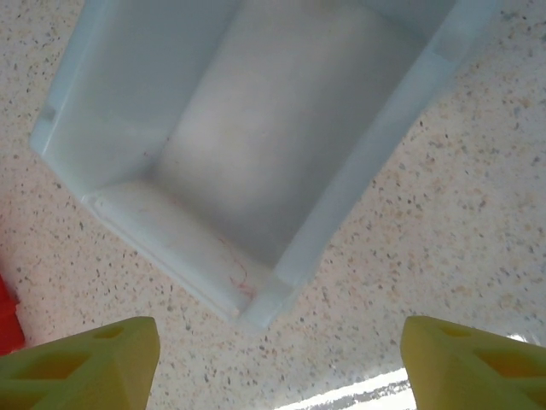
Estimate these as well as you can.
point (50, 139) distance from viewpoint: 13.5 cm.
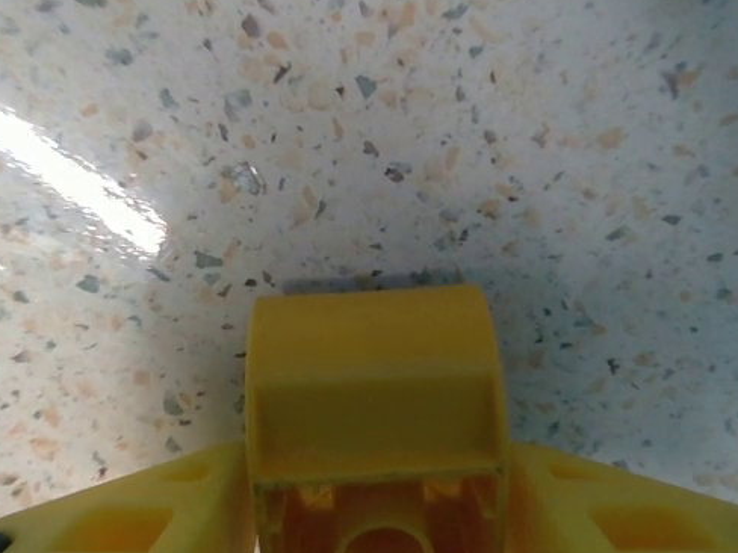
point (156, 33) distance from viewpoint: 7.4 cm.
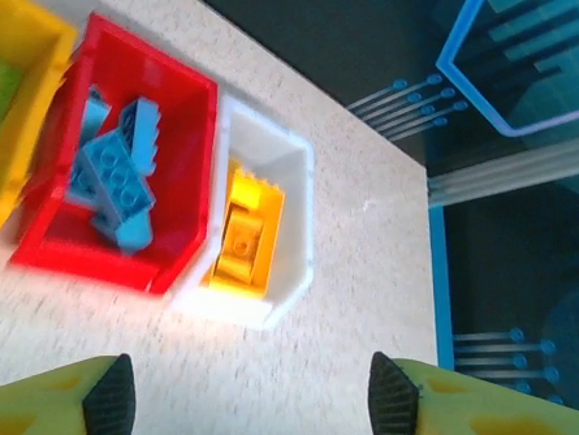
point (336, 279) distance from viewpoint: 62.3 cm.
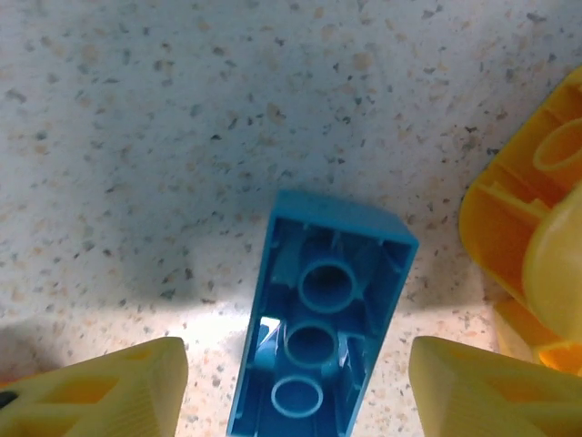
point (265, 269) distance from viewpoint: 7.7 cm.
